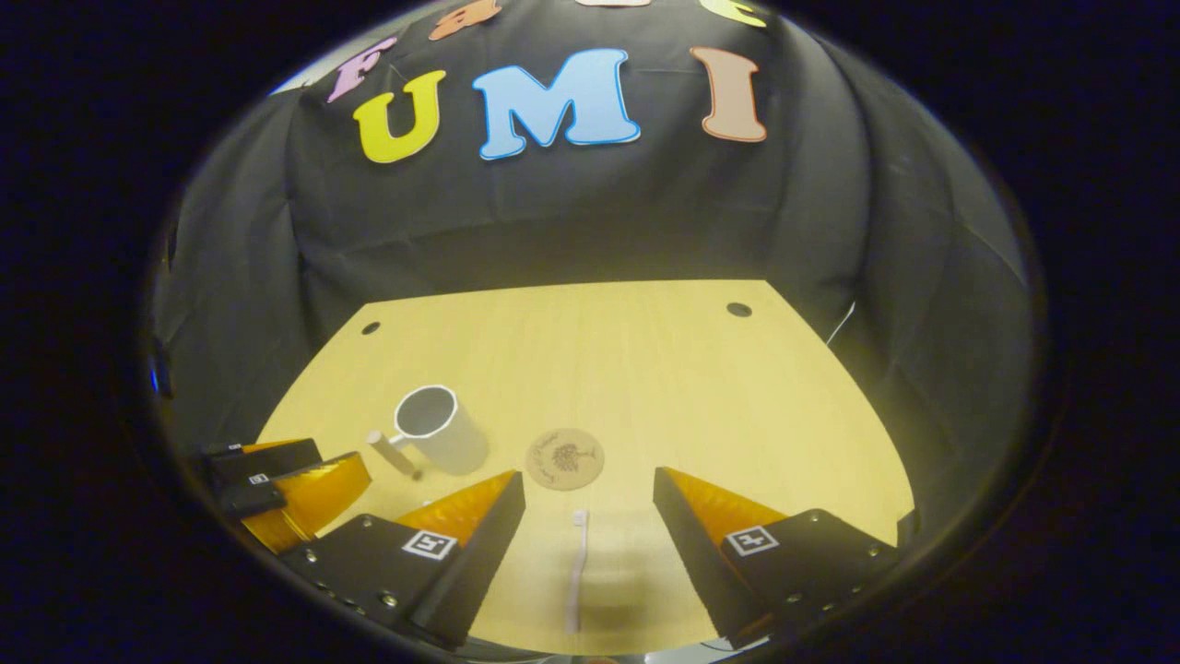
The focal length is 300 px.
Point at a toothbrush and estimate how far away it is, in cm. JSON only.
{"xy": [579, 515], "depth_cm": 26.9}
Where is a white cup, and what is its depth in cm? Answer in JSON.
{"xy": [431, 420], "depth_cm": 30.6}
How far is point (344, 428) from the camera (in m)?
0.371
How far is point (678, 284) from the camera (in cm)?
65.0
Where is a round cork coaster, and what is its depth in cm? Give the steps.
Pixel: (563, 459)
Edge pixels: (526, 459), (604, 459)
Size in the image = 604 - 526 = 78 px
Physical size ≈ 8.8 cm
Distance = focal length · physical size / size in the image = 300 · 8.8 / 78 = 33.8 cm
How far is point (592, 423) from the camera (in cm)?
36.7
